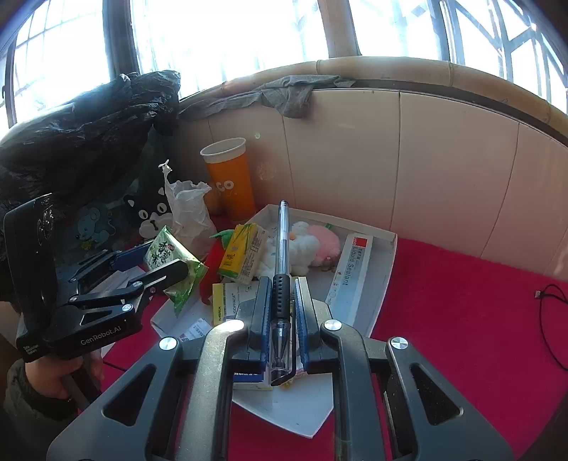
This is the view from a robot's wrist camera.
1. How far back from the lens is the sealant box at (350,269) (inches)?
about 11.3 in
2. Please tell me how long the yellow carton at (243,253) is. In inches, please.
about 2.9 in
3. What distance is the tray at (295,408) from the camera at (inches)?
about 7.1 in
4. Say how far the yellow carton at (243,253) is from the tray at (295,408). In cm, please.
about 19.2 cm
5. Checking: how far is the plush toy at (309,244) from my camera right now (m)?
about 0.277 m
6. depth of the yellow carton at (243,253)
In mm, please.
about 256 mm
